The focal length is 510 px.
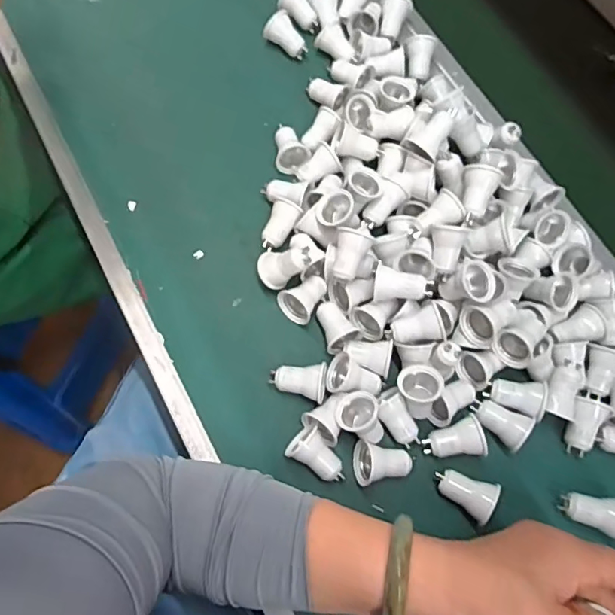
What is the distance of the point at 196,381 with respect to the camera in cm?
43.9

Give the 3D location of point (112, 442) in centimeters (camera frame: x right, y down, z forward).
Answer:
(-21.5, 14.8, 55.0)

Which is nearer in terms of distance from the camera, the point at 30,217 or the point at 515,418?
the point at 515,418

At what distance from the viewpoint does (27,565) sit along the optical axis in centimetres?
23.7

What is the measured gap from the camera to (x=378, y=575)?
31.7cm

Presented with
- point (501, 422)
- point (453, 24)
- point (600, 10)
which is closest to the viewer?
point (501, 422)

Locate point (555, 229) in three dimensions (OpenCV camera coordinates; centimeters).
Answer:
(22.3, -7.1, 48.1)

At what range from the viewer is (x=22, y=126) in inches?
20.70

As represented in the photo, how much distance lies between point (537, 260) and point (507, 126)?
0.130 m

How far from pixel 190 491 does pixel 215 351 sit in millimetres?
142

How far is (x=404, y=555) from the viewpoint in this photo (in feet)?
1.041

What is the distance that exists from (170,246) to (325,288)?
0.150 meters

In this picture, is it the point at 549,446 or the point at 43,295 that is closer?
the point at 549,446

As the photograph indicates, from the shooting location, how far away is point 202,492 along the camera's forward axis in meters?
0.335

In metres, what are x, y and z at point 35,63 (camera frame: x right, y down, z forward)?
(-0.286, -0.256, 0.522)

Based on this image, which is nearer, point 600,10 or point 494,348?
point 494,348

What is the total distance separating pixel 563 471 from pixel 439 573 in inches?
7.35

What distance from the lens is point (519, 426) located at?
1.374 ft

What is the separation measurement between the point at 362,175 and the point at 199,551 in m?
0.332

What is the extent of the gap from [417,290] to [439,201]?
89 mm

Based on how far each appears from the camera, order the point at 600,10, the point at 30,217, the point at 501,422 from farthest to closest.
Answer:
the point at 600,10 → the point at 30,217 → the point at 501,422

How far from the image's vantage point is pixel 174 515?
0.329 metres

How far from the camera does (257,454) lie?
1.364ft
